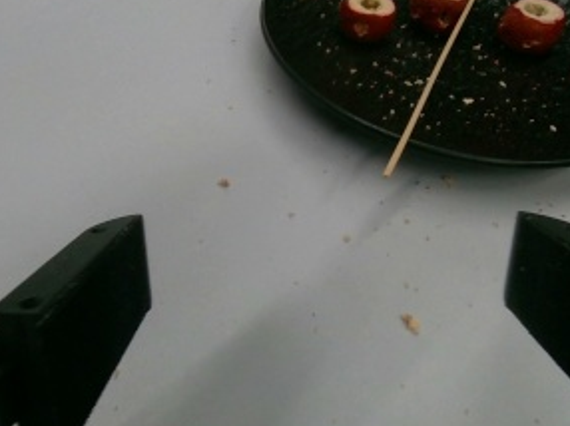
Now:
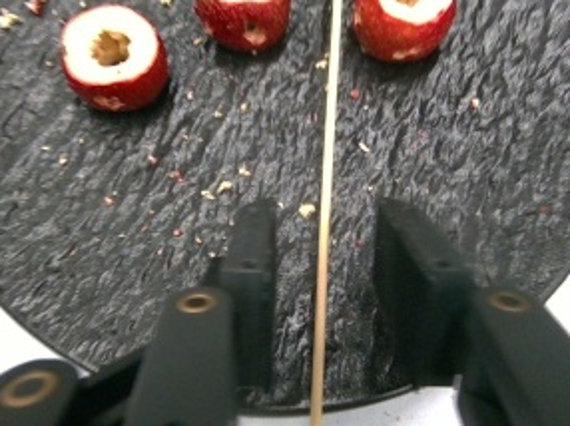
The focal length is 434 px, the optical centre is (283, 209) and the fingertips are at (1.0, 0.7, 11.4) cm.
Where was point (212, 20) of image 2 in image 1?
[423, 7]
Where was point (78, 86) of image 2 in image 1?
[350, 15]
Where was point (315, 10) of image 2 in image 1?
[473, 27]
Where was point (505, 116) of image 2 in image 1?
out of view
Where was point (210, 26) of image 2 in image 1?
[419, 11]
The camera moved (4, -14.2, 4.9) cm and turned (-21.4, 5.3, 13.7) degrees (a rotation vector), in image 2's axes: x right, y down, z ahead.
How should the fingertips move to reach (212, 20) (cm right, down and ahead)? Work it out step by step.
Match in image 1: (423, 7)
Lens distortion: small
Without the rotation = (423, 7) rotated by (21.4, -5.3, -13.7) degrees = (328, -271)
Disparity in y = -271 - 20 = -291 px
Pixels from centre = -271 - 209 = -480 px
Depth = (focal length * move down - pixels from centre * move ahead) / disparity = (434 * (-14.2) - (-480) * 4.9) / (-291) = (-6162.8 - (-2352)) / (-291) = -3810.8 / (-291) = 13.1 cm
Right of the camera = (x - centre x) * depth / focal length = (212 - 283) * 13.1 / 434 = -2.1 cm
Down from the camera = (y - centre y) * depth / focal length = (20 - 209) * 13.1 / 434 = -5.7 cm
From the fingertips = (right, down, depth) - fingertips = (-2.1, -5.7, 13.1) - (1.0, 0.7, 11.4) = (-3.1, -6.4, 1.7) cm
Between the fingers? no
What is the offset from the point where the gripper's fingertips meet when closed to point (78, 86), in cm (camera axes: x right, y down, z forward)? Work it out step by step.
Match in image 1: (350, 15)
Lens distortion: small
Without the rotation = (350, 15) rotated by (21.4, -5.3, -13.7) degrees = (238, -239)
Disparity in y = -239 - 86 = -325 px
Pixels from centre = -239 - 209 = -448 px
Depth = (focal length * move down - pixels from centre * move ahead) / disparity = (434 * (-14.2) - (-448) * 4.9) / (-325) = (-6162.8 - (-2195.2)) / (-325) = -3967.6 / (-325) = 12.2 cm
Right of the camera = (x - centre x) * depth / focal length = (78 - 283) * 12.2 / 434 = -5.8 cm
Down from the camera = (y - centre y) * depth / focal length = (86 - 209) * 12.2 / 434 = -3.5 cm
From the fingertips = (right, down, depth) - fingertips = (-5.8, -3.5, 12.2) - (1.0, 0.7, 11.4) = (-6.8, -4.2, 0.8) cm
Between the fingers? no
